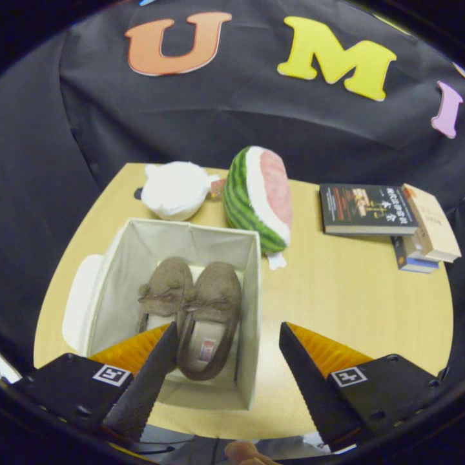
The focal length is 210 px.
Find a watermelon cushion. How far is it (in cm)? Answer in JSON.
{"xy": [258, 197], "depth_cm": 38.3}
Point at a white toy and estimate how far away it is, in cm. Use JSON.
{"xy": [174, 188], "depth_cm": 42.4}
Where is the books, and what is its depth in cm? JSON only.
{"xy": [387, 217], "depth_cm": 43.4}
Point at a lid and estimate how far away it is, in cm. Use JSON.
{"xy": [80, 301], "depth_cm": 32.5}
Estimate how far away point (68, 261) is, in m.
0.38
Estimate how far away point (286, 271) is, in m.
0.43
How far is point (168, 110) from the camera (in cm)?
53.9
